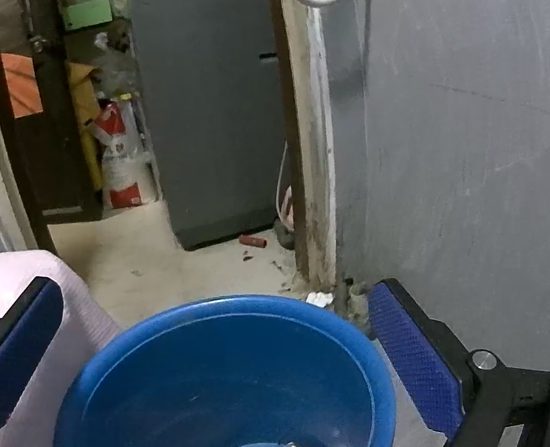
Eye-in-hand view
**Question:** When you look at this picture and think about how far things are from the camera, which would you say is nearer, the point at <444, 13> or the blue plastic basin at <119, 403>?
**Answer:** the blue plastic basin at <119, 403>

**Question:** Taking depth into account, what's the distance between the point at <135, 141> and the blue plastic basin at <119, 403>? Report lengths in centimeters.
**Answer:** 142 cm

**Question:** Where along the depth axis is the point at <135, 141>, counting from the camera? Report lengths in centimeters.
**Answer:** 153 cm

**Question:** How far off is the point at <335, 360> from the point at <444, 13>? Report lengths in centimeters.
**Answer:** 50 cm

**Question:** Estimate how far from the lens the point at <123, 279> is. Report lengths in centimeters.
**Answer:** 113 cm

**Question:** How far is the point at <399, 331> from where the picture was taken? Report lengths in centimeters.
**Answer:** 10 cm

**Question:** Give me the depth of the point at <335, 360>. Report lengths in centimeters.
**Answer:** 32 cm

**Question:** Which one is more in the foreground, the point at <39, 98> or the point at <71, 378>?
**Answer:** the point at <71, 378>

